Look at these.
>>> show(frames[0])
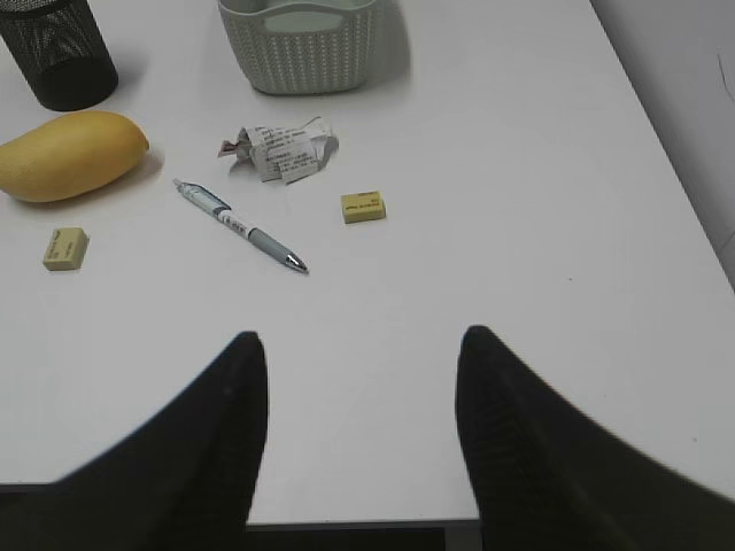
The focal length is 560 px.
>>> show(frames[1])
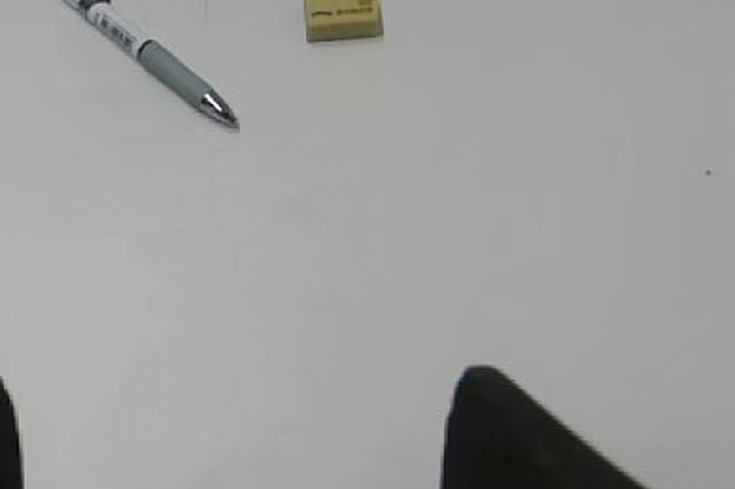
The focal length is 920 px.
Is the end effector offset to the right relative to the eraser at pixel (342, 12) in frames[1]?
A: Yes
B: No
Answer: B: No
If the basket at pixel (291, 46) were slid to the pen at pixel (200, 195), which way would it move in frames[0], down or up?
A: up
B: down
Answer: B: down
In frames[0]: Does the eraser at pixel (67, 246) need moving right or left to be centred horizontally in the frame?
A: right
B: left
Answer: A: right
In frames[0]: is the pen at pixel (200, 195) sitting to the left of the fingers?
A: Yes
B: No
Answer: A: Yes
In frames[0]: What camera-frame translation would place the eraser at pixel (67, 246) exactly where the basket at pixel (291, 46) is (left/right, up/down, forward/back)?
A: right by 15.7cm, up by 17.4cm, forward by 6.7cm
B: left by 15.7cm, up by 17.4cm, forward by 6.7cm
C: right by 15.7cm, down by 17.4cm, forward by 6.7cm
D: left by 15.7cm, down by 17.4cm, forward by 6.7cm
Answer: A: right by 15.7cm, up by 17.4cm, forward by 6.7cm
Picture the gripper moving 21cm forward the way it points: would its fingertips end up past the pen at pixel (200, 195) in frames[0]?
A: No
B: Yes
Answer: A: No
